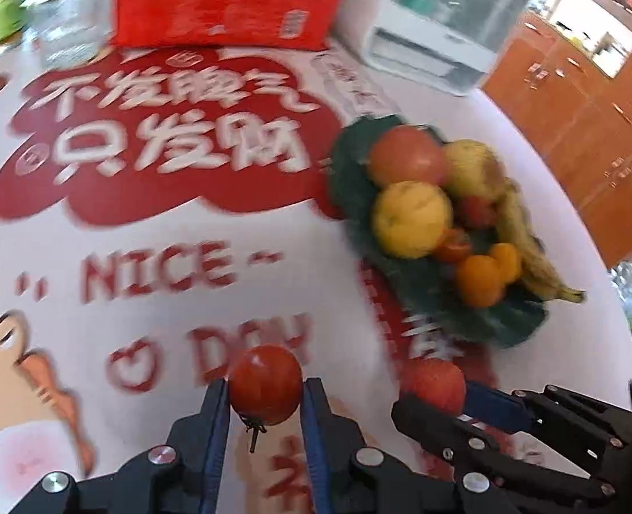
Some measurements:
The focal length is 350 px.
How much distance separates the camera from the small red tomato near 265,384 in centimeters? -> 10.5 centimeters.
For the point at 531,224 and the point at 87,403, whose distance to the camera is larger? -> The point at 531,224.
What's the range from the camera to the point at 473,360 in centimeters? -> 23.9 centimeters.
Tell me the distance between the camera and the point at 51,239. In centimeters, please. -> 17.5 centimeters.
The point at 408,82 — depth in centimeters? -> 49.0 centimeters.
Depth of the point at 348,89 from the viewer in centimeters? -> 39.9 centimeters.
